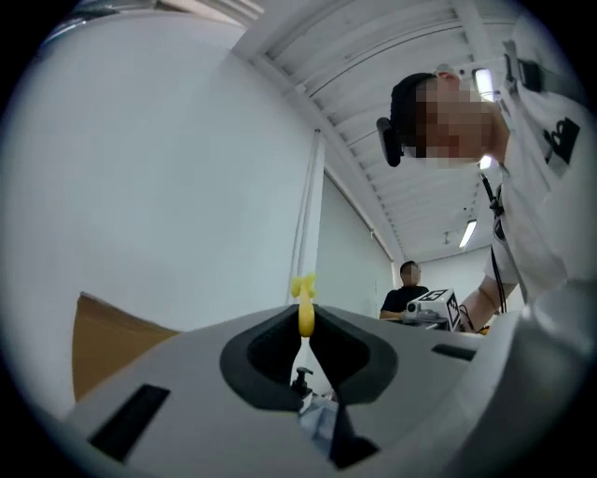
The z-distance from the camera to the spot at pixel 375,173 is 1.9 m.
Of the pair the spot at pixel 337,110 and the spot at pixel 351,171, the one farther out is the spot at pixel 351,171.
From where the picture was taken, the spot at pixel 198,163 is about 0.4 m away.
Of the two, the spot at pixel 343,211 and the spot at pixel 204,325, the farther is the spot at pixel 343,211.
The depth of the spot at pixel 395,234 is 3.1 m.
